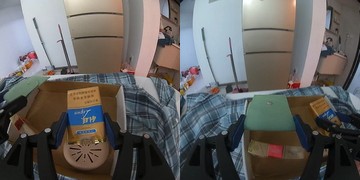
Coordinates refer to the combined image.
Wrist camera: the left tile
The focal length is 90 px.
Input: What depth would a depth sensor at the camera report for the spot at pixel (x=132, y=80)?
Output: approximately 9.7 inches
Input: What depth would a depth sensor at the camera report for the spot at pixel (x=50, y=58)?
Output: approximately 56.9 inches
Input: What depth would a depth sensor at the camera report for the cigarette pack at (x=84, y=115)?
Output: approximately 4.4 inches
